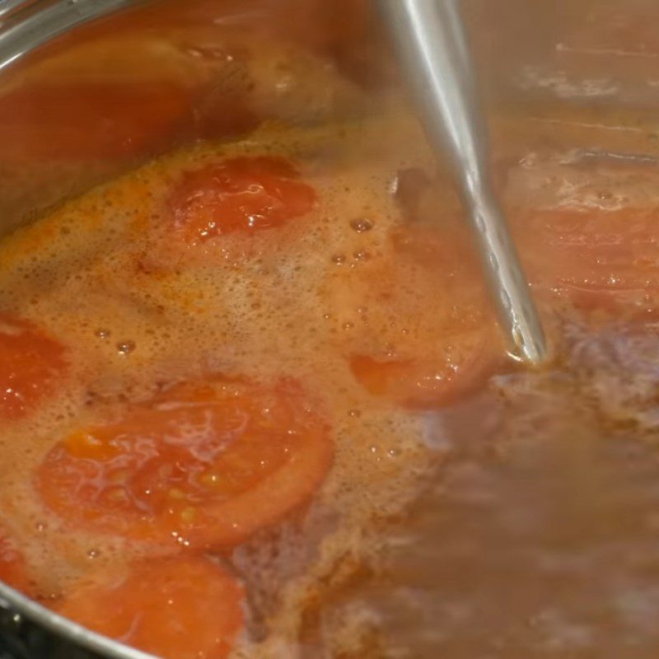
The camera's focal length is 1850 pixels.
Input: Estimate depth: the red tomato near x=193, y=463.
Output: 0.391 meters
